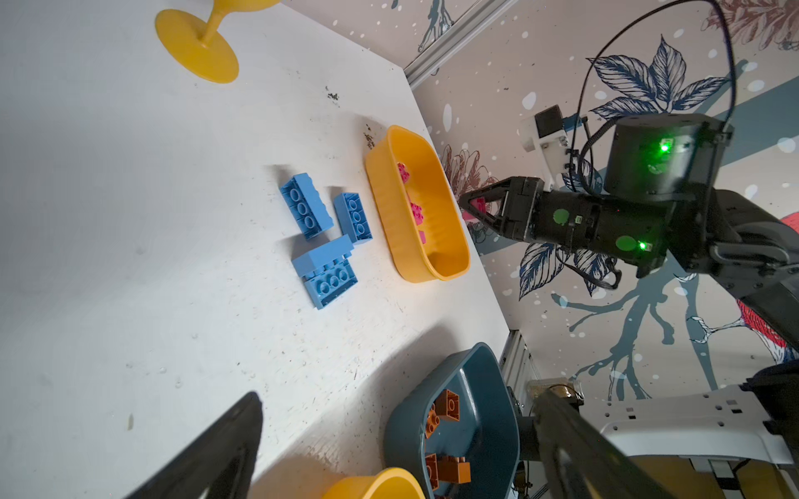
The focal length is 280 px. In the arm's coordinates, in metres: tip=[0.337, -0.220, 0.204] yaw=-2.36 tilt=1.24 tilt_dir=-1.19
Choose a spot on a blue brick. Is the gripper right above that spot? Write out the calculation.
Blue brick: at (301, 196)
Going straight down, the gripper lands at: (193, 428)
Gap right in the image ≈ 0.025 m
Gap up in the image ≈ 0.203 m
Image right, in the arm's axes = (cos(yaw), sin(yaw)) = (cos(-2.36), sin(-2.36)) = (-0.710, -0.704)
Image up, in the arm's axes = (-sin(yaw), cos(yaw)) = (0.704, -0.710)
Move = gap right × image right + gap up × image up = 0.025 × (-0.710, -0.704) + 0.203 × (0.704, -0.710) = (0.125, -0.162) m
Goal = tip + move = (0.337, -0.220) + (0.125, -0.162) = (0.462, -0.382) m
Length of the move = √(0.125² + (-0.162)²) = 0.205 m
Lined up (within 0.02 m)? 0.205 ≥ 0.02, so no
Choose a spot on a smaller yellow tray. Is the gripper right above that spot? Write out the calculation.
Smaller yellow tray: at (417, 255)
Going straight down, the gripper lands at: (193, 428)
Gap right in the image ≈ 0.197 m
Gap up in the image ≈ 0.197 m
Image right, in the arm's axes = (cos(yaw), sin(yaw)) = (cos(-2.36), sin(-2.36)) = (-0.710, -0.704)
Image up, in the arm's axes = (-sin(yaw), cos(yaw)) = (0.704, -0.710)
Move = gap right × image right + gap up × image up = 0.197 × (-0.710, -0.704) + 0.197 × (0.704, -0.710) = (-0.001, -0.279) m
Goal = tip + move = (0.337, -0.220) + (-0.001, -0.279) = (0.336, -0.499) m
Length of the move = √((-0.001)² + (-0.279)²) = 0.279 m
Lined up (within 0.02 m)? 0.279 ≥ 0.02, so no
